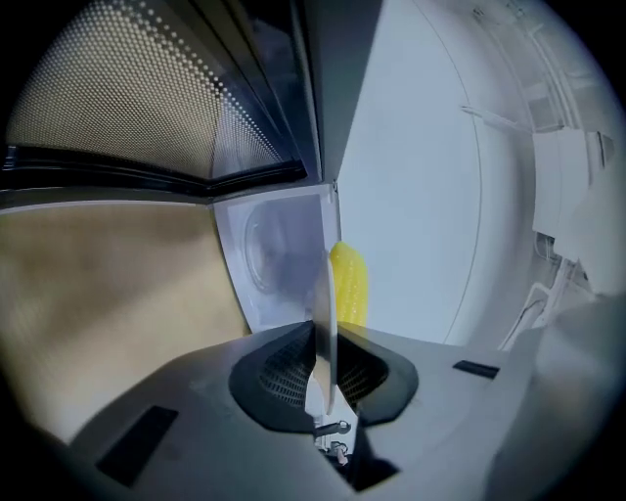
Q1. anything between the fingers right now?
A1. Yes, the gripper has a thin, pale plate pinched by its edge.

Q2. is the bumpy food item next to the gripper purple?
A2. no, it's yellow

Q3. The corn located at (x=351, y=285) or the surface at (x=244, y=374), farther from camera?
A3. The corn located at (x=351, y=285)

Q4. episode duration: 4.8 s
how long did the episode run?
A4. 4.8 s

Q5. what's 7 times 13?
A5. 7 times 13 is 91.

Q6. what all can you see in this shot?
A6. An open microwave, a thin pale plate seen edge-on, a yellow corn-like item, a tan surface, a big white surface and the gripper.

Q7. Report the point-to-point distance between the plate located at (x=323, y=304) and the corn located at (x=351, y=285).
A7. Approximately 3.3 centimeters

